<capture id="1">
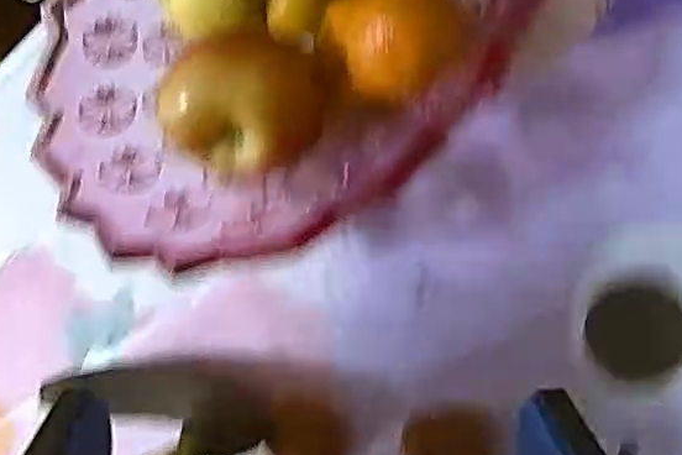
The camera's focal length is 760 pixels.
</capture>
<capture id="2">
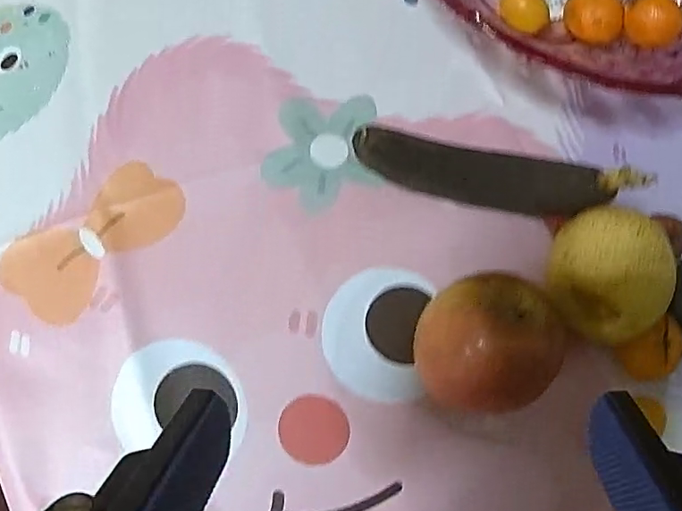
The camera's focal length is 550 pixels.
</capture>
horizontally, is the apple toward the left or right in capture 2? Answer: Right
